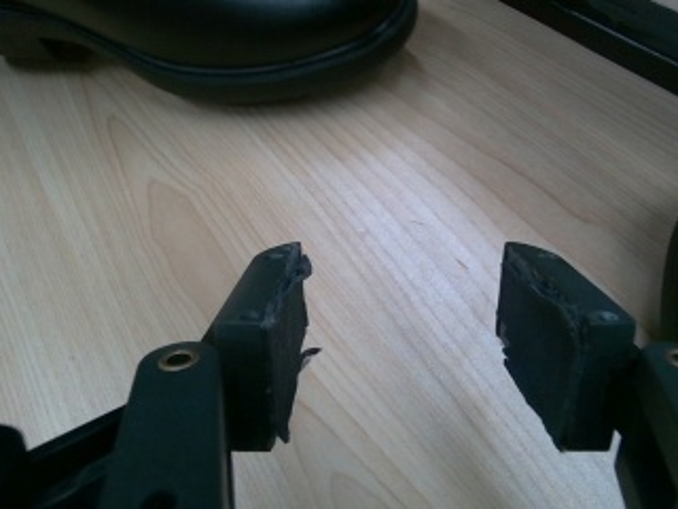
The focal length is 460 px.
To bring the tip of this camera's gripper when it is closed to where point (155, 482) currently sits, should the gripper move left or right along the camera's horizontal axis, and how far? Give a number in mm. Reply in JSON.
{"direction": "left", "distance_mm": 35}

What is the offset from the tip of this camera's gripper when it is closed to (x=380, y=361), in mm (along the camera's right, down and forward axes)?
(0, 32, 52)

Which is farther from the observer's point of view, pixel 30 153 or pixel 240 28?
pixel 30 153

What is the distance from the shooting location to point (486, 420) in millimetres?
147

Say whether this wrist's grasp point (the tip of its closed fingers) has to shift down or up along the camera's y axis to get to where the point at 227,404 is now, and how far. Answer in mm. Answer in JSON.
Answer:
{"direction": "down", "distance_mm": 17}

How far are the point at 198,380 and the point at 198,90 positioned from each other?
0.184 meters

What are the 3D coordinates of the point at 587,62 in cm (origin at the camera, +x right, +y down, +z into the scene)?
(11.5, -8.9, 20.5)

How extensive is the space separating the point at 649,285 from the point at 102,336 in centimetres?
21.0

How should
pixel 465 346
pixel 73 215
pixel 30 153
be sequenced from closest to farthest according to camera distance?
pixel 465 346, pixel 73 215, pixel 30 153

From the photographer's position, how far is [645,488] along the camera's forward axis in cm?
6.1

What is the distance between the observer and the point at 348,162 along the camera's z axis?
0.207 metres

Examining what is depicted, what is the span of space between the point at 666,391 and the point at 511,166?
14.5cm

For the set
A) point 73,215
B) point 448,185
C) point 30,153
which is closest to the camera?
point 448,185

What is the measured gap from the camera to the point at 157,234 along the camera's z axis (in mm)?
212

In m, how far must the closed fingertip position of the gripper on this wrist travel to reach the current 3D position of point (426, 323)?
0.060

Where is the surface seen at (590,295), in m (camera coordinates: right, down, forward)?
(0.042, 0.007, 0.074)

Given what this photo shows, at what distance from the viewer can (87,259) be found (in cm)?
21.4

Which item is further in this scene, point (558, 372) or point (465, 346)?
point (465, 346)

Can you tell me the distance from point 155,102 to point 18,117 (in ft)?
0.286

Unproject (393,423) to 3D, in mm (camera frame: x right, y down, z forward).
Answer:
(18, 56, 153)

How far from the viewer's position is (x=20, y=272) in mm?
219

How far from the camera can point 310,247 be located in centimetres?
19.1

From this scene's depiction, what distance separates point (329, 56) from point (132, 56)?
0.095 m

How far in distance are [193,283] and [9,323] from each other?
0.280 feet

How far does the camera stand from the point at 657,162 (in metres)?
0.175

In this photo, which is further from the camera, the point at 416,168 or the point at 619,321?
the point at 416,168

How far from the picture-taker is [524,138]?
193 mm
